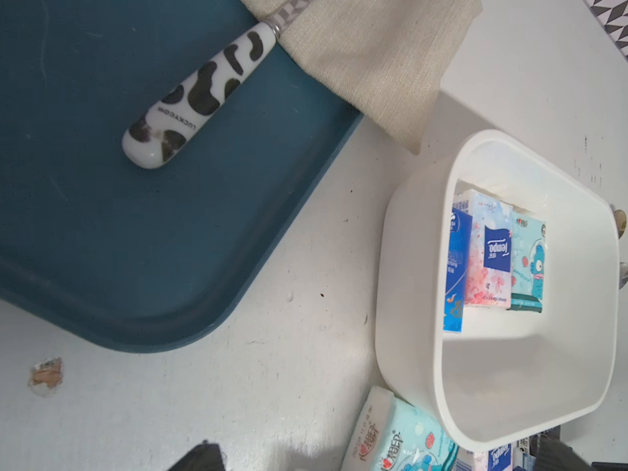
Question: The beige cloth at pixel (372, 22) doesn't move. Which way, right or left, does the fork at pixel (218, 78) need to travel in the image to reach it?
Answer: right

Question: Is the blue tray at pixel (14, 176) more than 280 mm distant from the gripper fingertips along a straight line?
Answer: No.

Question: Relative to where the beige cloth at pixel (372, 22) is, is the blue tray at pixel (14, 176) farther from the lens or closer to it?
Answer: closer

